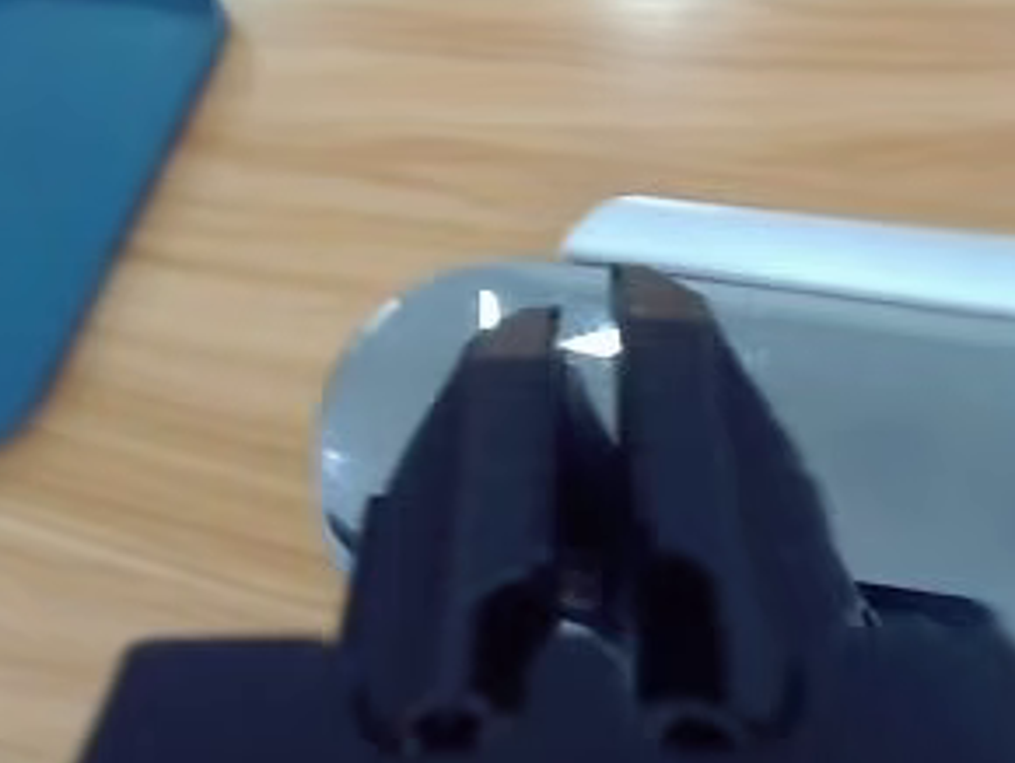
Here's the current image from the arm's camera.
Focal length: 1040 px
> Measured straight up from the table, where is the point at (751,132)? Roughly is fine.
About 0 cm.
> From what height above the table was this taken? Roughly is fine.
About 33 cm.
